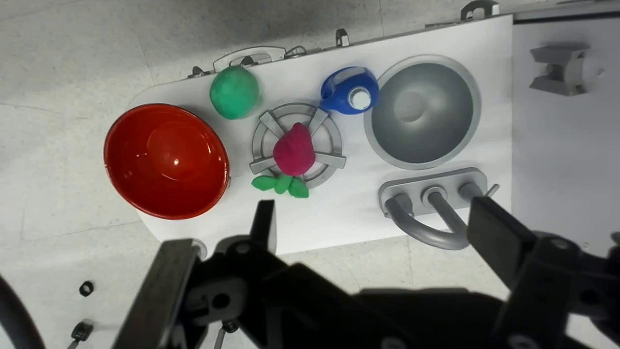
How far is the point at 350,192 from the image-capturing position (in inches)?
21.33

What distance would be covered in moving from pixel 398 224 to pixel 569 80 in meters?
0.222

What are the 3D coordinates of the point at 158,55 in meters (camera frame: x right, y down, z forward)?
(-0.402, -0.313, 0.929)

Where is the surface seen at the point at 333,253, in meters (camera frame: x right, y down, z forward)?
(0.071, 0.248, 1.139)

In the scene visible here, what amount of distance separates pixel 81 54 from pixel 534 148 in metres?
1.047

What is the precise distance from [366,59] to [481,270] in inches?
37.14

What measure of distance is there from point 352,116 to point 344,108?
0.323 ft

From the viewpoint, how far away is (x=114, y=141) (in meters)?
0.461

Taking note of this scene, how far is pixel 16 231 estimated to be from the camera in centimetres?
112.4

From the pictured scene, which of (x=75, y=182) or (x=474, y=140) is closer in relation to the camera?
(x=474, y=140)

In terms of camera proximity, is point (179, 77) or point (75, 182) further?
point (75, 182)

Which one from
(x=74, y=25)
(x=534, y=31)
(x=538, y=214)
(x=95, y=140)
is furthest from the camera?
(x=95, y=140)

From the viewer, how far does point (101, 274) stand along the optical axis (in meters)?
1.178

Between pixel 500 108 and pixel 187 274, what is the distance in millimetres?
496

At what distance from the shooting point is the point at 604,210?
1.166 ft

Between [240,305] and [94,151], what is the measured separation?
1.099m

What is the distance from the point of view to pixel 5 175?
1.055 meters

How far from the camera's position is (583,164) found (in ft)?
1.218

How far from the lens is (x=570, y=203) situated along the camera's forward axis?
0.403 meters

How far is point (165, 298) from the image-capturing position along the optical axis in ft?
0.301

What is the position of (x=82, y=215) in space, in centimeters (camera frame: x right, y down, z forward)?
(-70.9, 12.3, 110.0)

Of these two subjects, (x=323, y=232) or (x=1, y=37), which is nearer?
(x=323, y=232)

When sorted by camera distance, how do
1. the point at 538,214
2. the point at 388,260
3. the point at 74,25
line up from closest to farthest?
the point at 538,214, the point at 74,25, the point at 388,260
